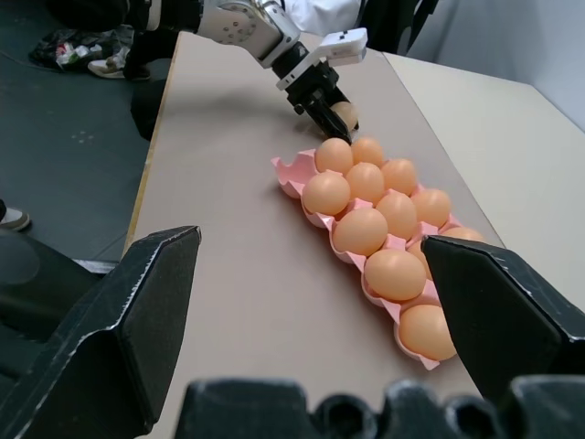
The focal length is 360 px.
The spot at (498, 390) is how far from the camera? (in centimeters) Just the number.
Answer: 7.1
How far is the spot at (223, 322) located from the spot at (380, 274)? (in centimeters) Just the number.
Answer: 12.0
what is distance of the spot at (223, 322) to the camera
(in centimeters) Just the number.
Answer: 25.6
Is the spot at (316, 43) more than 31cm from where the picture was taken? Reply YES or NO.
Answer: YES
